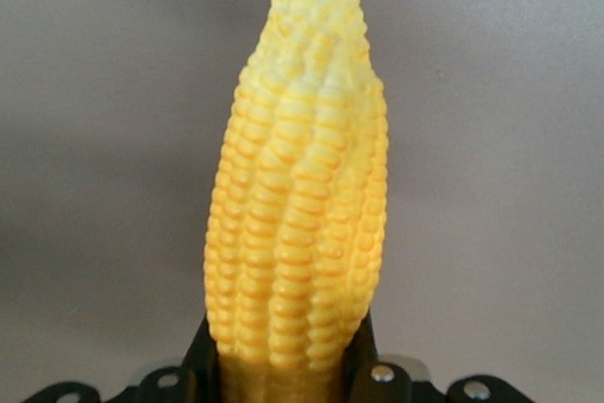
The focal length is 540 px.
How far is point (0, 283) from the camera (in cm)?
35.8
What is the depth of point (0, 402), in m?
0.391
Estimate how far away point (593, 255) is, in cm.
28.4
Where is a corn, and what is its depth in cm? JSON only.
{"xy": [298, 209], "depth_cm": 12.6}
